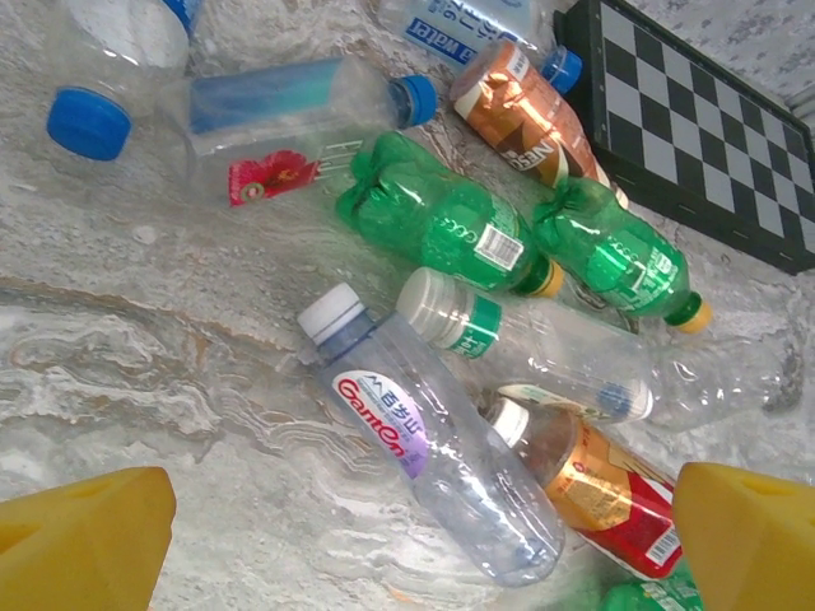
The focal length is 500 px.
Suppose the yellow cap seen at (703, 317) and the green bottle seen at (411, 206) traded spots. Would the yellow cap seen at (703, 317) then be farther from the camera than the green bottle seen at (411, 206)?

no

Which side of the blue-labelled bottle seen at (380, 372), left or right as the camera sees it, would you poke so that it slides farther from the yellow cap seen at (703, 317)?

right

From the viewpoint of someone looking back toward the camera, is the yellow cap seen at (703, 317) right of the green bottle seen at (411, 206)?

no

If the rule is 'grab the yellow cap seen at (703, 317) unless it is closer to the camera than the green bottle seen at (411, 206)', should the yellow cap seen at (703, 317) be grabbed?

yes

